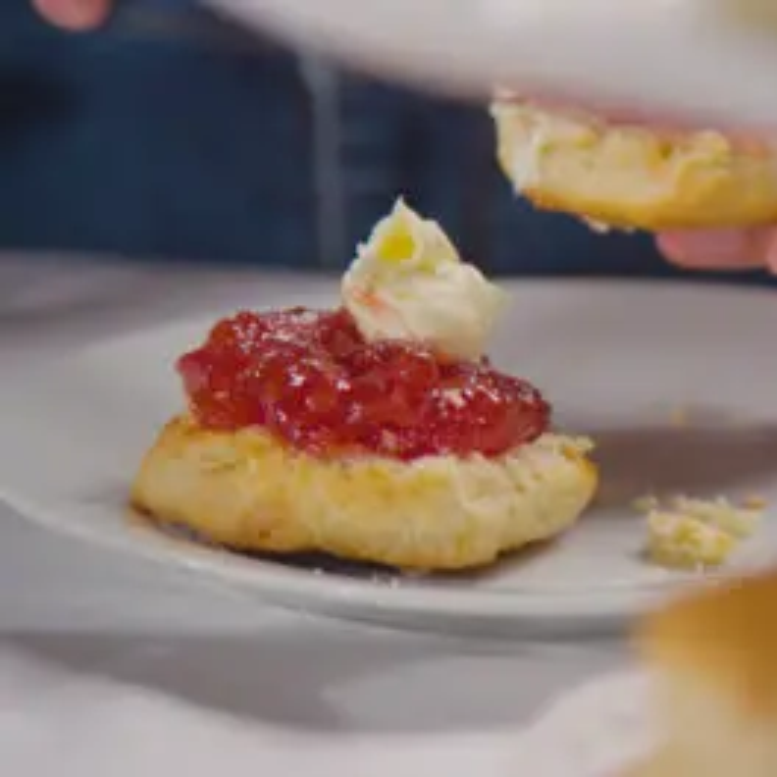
**gripper aperture needed for the scone at (366, 422)?
A. 3.8 cm B. 6.5 cm C. 2.2 cm**
B. 6.5 cm

**Give the true size of the scone half at (363, 498) along its longest axis.
A. 11.8 cm B. 6.8 cm C. 3.9 cm**
B. 6.8 cm

**What's the distance from my viewpoint to the scone at (366, 422)?
A. 49.2 cm B. 24.2 cm**
A. 49.2 cm

